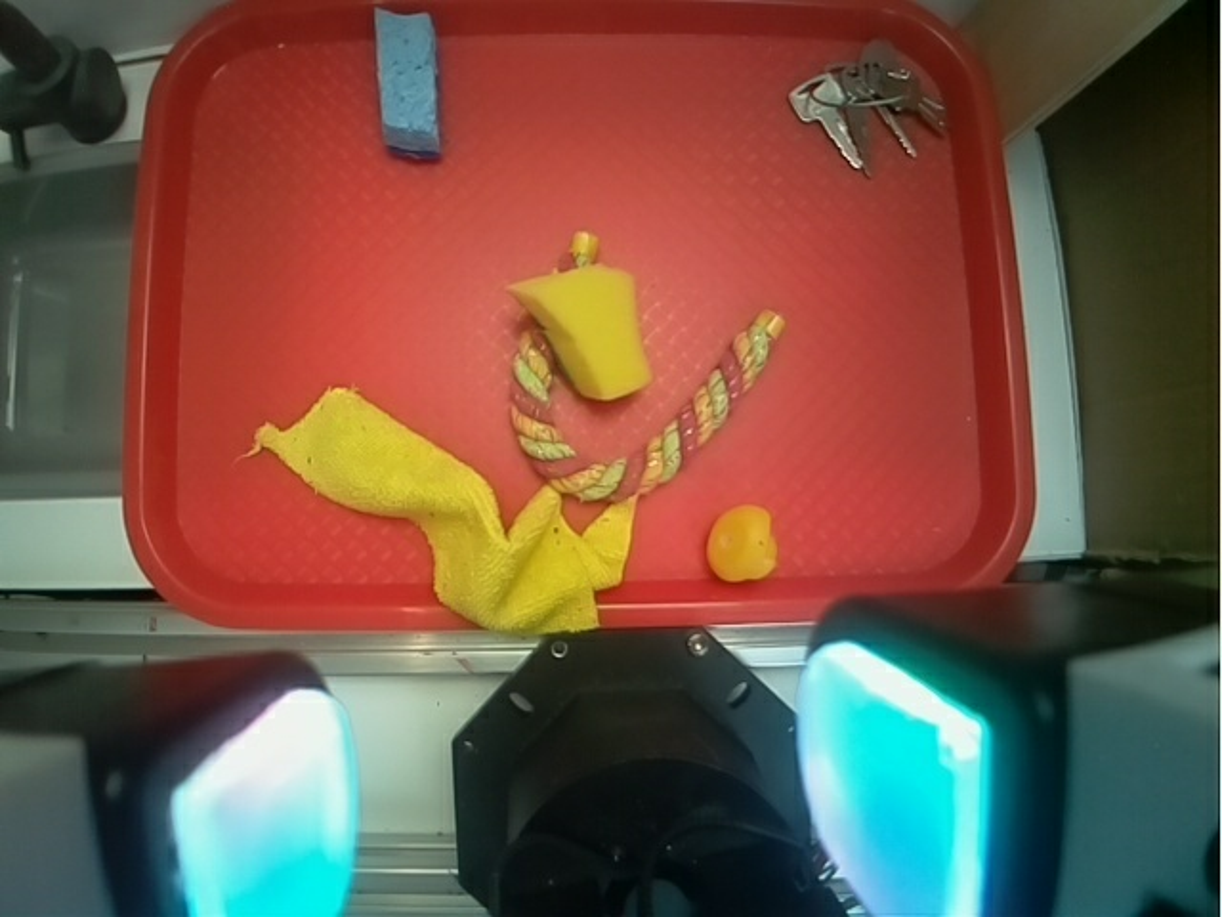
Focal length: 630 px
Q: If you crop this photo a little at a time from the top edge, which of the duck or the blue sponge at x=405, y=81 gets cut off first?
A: The blue sponge
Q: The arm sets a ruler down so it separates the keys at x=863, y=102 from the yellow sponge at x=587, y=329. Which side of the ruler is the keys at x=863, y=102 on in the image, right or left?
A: Right
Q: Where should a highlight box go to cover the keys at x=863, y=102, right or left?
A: Right
